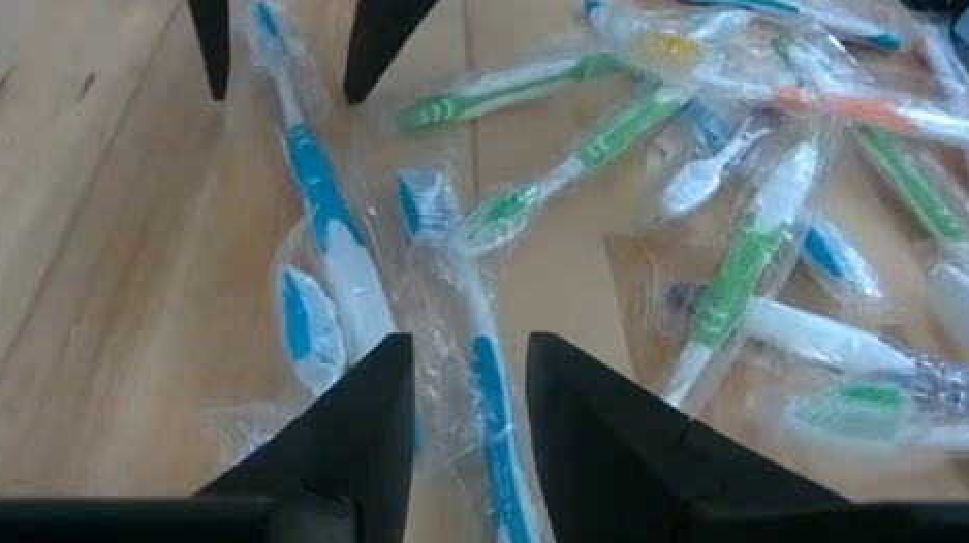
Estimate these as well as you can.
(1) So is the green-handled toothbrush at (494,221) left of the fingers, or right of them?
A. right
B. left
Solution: A
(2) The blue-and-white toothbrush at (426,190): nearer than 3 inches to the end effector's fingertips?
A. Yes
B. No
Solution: B
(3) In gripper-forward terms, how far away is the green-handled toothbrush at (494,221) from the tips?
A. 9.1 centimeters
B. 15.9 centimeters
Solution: A
